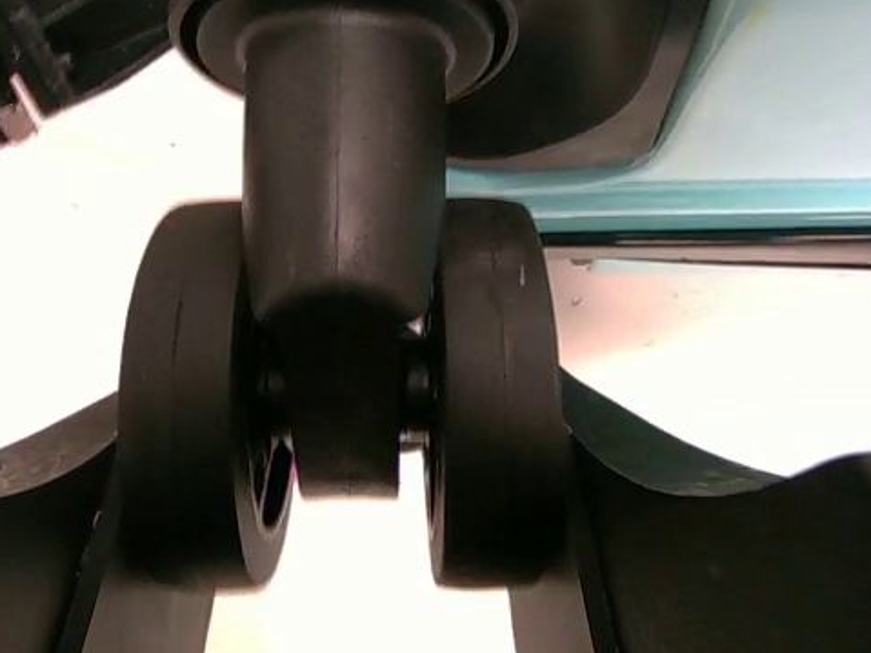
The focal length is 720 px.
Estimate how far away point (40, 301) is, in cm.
33.7
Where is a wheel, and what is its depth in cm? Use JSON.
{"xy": [497, 399], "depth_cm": 8.1}
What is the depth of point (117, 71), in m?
0.189
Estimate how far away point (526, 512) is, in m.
0.080
